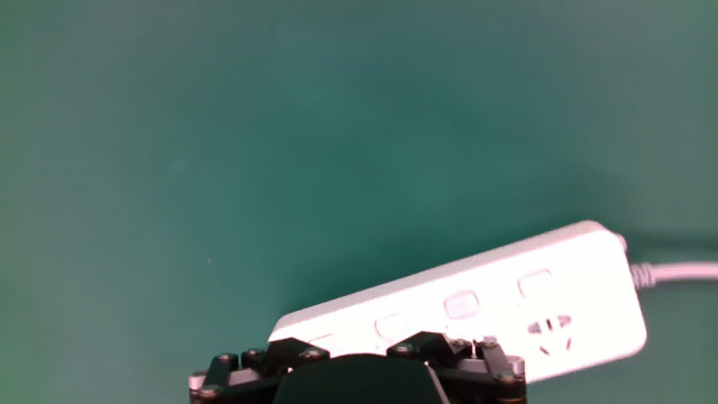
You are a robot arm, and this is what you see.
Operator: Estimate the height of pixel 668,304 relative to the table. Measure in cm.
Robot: 0.0 cm.
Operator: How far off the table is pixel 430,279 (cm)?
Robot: 2.1 cm.
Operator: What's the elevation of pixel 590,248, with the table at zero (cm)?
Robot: 2.8 cm.
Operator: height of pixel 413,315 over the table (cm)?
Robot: 2.7 cm.
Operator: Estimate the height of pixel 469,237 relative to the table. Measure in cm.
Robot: 0.0 cm.
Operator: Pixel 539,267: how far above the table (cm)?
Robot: 2.8 cm.
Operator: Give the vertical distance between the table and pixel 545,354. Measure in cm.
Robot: 2.8 cm.
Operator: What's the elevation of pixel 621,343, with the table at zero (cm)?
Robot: 2.9 cm.
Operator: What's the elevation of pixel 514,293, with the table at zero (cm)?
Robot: 2.8 cm.
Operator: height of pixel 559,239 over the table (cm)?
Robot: 2.4 cm.
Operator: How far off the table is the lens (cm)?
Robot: 29.2 cm.
